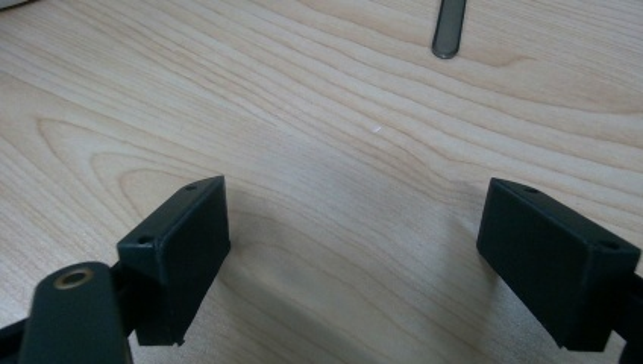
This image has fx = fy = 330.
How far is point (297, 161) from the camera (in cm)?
11.9
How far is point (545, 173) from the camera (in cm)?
11.5
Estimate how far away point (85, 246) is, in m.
0.10
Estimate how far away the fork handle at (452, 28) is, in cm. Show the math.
Real size ≈ 1.1 cm
Edge pixels: (436, 26), (461, 30)
Size in the image = √((461 − 436)² + (30 − 26)²) = 25 px
Depth = focal length × real size / size in the image = 330 × 1.1 / 25 = 14.5 cm
